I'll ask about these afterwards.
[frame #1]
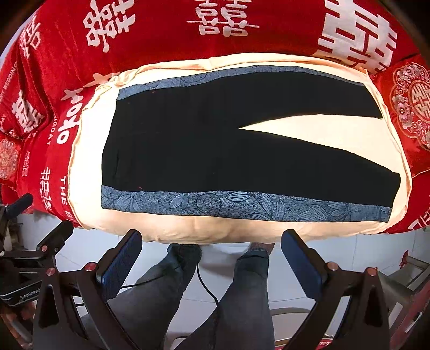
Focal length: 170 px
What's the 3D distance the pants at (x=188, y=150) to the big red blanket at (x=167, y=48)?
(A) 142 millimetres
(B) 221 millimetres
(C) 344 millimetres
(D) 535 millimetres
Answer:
C
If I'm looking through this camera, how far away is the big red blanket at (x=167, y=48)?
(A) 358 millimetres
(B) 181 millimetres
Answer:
A
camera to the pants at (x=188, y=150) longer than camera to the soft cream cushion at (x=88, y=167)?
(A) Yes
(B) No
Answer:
B
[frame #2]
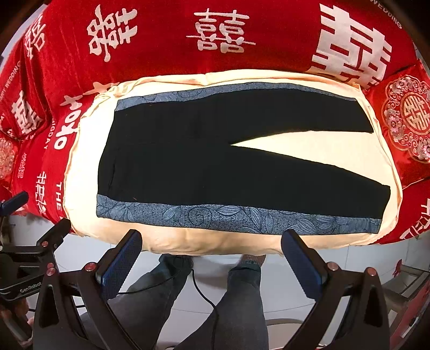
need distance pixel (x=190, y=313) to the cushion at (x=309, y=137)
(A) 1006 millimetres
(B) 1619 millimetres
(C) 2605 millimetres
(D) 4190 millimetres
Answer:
A
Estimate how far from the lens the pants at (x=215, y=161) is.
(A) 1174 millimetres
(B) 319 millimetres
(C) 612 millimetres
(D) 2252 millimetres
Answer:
B
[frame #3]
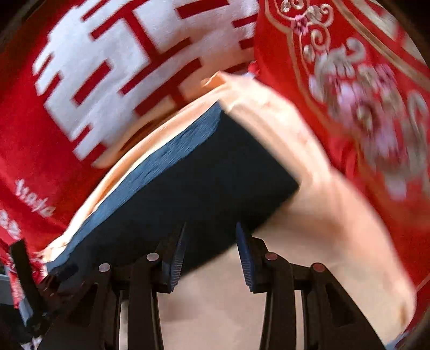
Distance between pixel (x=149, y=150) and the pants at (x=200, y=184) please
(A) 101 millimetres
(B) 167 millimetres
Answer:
A
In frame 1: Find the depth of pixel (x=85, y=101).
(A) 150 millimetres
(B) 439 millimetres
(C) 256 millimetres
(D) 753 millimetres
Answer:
B
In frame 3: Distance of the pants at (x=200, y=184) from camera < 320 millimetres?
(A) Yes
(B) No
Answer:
A
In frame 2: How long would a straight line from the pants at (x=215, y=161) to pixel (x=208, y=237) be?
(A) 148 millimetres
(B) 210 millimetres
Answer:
A
